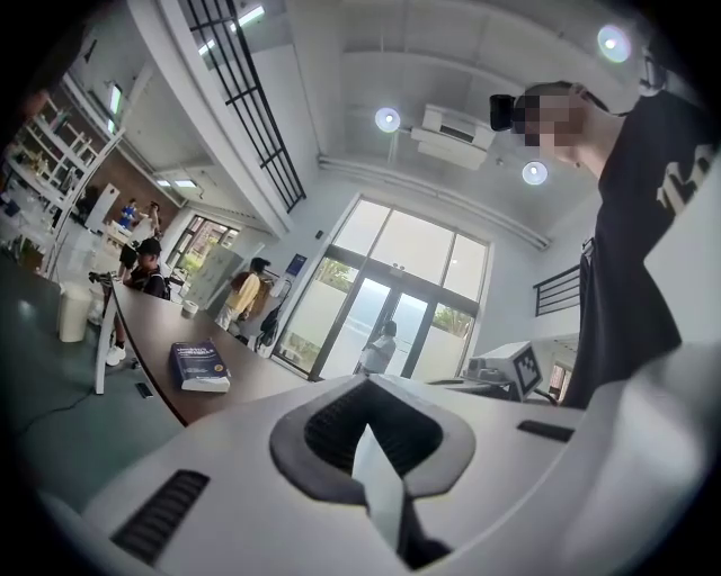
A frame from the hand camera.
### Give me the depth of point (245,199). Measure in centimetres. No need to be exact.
239 cm

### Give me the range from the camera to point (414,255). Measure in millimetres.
3601 mm

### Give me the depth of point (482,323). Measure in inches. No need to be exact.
111 in

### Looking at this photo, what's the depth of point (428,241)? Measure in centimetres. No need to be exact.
370 cm

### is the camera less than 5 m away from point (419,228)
yes

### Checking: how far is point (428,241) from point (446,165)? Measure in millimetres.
1910 mm

